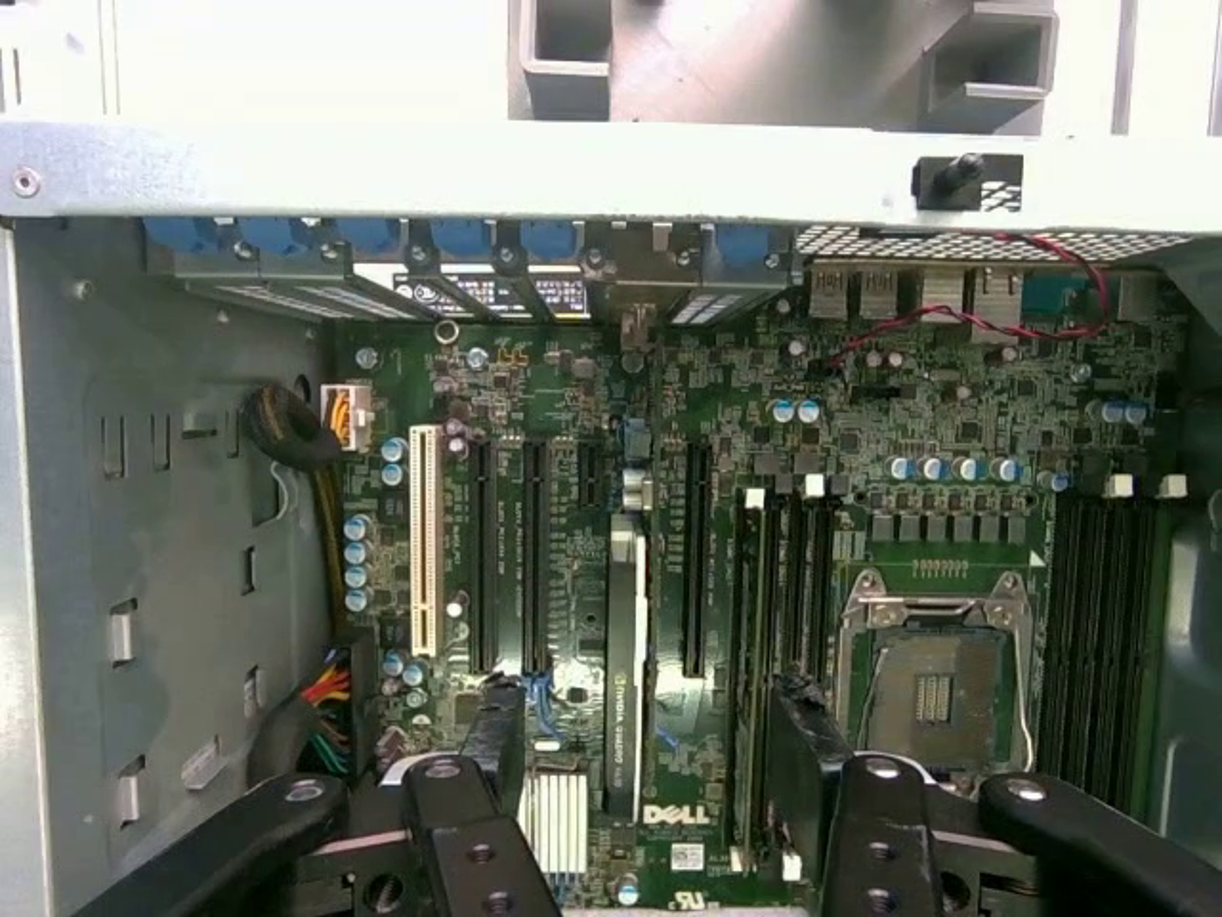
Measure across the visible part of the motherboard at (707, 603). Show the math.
Physical size ~ 30.1 cm
Edge pixels: (374, 626), (1151, 573)
Size in the image = sqrt((1151 - 374)**2 + (626 - 573)**2) = 779 px
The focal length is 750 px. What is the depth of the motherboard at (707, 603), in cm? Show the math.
Distance = focal length * physical size / size in the image = 750 * 30.1 / 779 = 29.0 cm
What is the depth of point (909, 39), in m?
0.287
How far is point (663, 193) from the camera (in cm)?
13.1
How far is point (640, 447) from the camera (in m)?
0.224
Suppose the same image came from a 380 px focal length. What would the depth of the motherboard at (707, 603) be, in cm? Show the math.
Distance = focal length * physical size / size in the image = 380 * 30.1 / 779 = 14.7 cm
